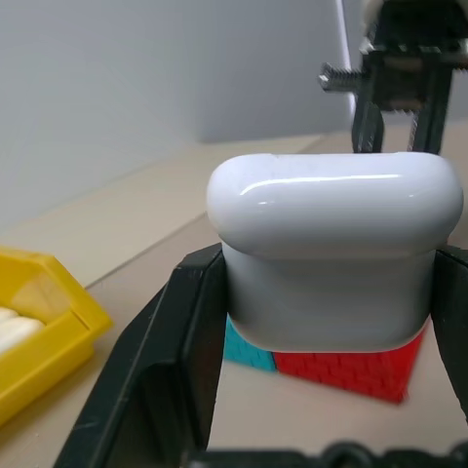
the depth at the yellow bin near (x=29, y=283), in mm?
The estimated depth of the yellow bin near (x=29, y=283) from the camera is 273 mm.
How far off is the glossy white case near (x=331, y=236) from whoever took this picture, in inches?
The glossy white case near (x=331, y=236) has a depth from the camera of 2.9 in.
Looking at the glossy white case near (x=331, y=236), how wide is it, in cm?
The width across the glossy white case near (x=331, y=236) works out to 4.5 cm.
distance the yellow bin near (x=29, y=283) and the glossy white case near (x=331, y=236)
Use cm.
The glossy white case near (x=331, y=236) lies at a distance from the yellow bin near (x=29, y=283) of about 28.0 cm.
